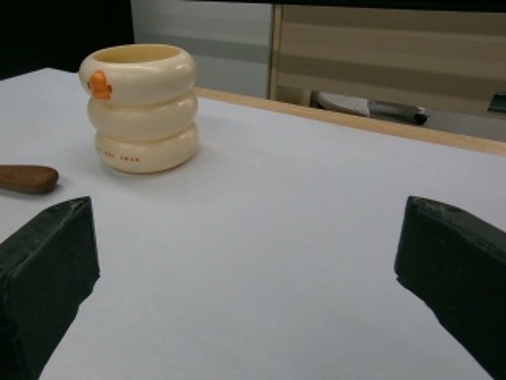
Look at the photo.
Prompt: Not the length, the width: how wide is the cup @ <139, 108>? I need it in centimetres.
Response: roughly 9.4 cm

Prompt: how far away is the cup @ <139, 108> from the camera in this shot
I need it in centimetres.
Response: Somewhere near 28.5 cm.

